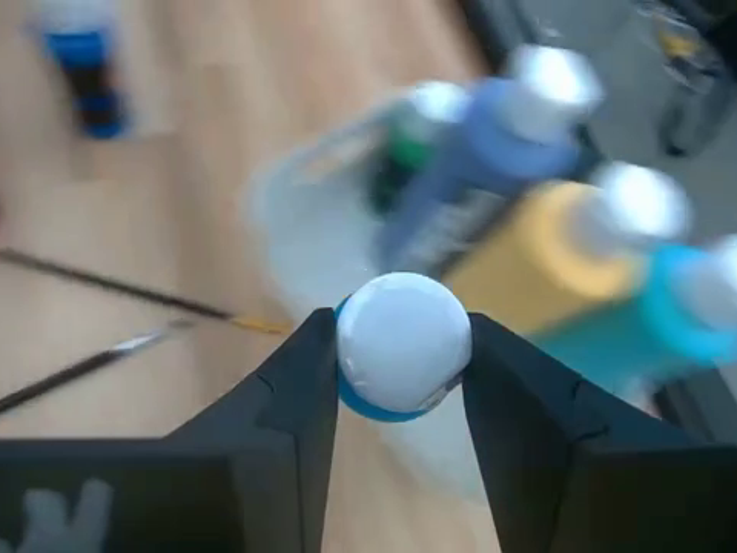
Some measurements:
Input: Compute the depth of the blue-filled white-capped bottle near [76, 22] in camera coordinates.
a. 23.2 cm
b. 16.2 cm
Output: a.
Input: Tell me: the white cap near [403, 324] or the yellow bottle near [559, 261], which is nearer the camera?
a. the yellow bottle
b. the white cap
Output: b.
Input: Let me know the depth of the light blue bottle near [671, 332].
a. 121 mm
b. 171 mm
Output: b.
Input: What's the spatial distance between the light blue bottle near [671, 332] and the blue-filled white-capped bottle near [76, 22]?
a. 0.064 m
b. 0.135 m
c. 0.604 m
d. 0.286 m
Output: d.
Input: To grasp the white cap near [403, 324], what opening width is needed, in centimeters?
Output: 2.5 cm
